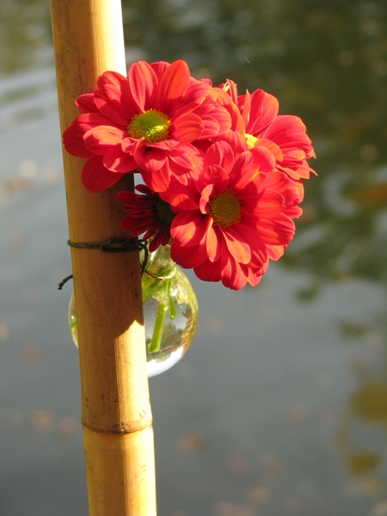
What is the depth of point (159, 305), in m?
0.826
